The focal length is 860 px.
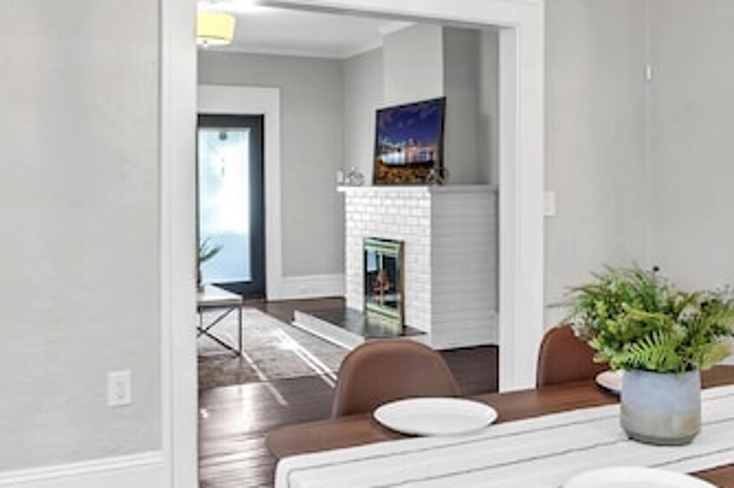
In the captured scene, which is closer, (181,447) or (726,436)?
(726,436)

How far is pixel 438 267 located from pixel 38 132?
3820 mm

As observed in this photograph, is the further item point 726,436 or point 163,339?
point 163,339

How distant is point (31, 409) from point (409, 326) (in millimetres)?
3904

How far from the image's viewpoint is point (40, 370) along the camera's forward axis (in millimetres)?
3086

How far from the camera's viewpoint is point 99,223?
3.13 metres

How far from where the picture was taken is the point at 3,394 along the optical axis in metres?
3.04

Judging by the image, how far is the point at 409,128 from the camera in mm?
7066

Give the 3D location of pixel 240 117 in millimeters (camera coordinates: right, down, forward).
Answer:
(-1289, -1304, 8791)

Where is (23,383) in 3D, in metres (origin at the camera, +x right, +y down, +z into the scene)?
(-1.18, 0.47, 3.07)

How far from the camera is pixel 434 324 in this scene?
6.40m

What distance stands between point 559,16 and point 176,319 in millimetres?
2171

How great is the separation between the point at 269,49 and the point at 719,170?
575 centimetres

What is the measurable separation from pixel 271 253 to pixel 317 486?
7.37 m

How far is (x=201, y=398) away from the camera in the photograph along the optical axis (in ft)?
16.2

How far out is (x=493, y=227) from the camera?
6631mm

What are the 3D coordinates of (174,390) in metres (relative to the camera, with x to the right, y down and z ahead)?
(-0.71, 0.54, 3.27)

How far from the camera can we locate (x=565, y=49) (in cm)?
390

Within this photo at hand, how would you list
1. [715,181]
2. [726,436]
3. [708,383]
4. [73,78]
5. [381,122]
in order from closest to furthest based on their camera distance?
[726,436]
[708,383]
[73,78]
[715,181]
[381,122]

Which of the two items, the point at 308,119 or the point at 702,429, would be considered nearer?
the point at 702,429

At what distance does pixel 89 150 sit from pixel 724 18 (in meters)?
2.76

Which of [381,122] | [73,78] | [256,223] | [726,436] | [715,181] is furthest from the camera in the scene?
[256,223]

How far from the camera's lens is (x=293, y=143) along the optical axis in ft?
29.3
